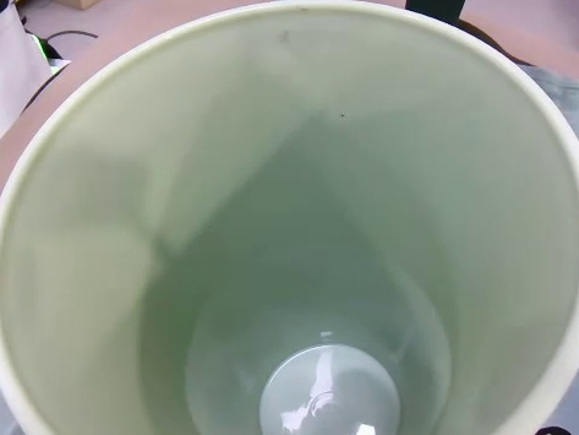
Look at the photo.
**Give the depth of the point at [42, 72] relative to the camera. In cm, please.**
47.6 centimeters

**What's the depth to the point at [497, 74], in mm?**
85 millimeters

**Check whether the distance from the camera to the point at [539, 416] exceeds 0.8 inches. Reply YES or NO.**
YES

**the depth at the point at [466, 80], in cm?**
9.1 centimeters

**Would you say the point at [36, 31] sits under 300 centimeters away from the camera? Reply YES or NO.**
YES

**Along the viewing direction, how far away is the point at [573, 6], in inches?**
87.8 inches

